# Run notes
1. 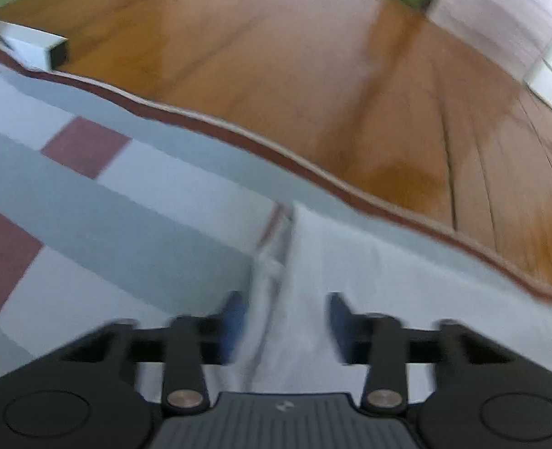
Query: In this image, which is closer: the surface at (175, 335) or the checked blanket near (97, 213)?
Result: surface at (175, 335)
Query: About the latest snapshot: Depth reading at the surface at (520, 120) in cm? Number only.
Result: 65.3
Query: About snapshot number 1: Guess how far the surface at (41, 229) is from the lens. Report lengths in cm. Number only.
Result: 20.3
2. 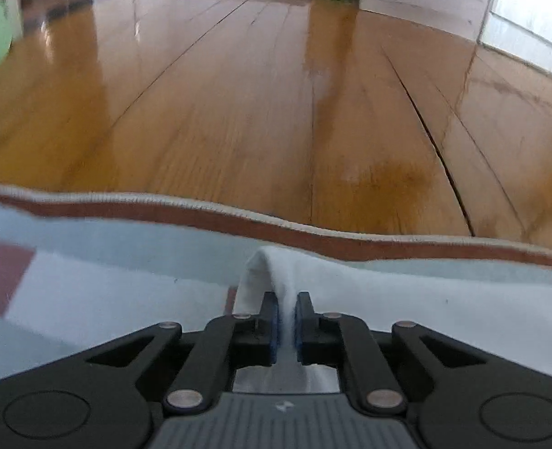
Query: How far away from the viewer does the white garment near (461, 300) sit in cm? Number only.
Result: 18.7
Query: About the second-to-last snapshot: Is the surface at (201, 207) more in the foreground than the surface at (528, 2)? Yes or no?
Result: Yes
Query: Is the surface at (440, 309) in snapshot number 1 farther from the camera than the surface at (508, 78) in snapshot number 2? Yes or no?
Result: No
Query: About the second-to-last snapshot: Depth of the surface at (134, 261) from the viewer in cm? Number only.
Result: 21.3
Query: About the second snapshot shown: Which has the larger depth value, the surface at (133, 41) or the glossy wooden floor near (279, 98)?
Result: surface at (133, 41)
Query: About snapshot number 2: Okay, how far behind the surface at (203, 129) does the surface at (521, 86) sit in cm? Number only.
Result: 35.3
